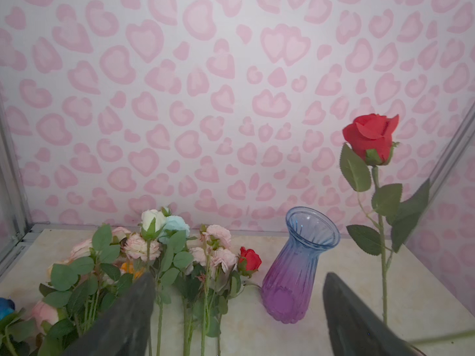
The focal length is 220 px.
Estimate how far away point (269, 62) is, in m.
0.514
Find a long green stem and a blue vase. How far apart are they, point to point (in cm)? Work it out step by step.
Long green stem: at (466, 333), depth ≈ 50.3 cm
Blue vase: at (313, 232), depth ≈ 44.4 cm
Gap in the image plane ≈ 43.9 cm
Depth gap = 50.3 - 44.4 = 5.9 cm
Distance = √(gap in the image plane² + depth gap²) = √(43.9² + 5.9²) = 44.3 cm
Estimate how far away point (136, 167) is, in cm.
56.7
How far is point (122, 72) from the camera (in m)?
0.475
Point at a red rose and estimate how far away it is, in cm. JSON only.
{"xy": [368, 132], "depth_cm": 24.2}
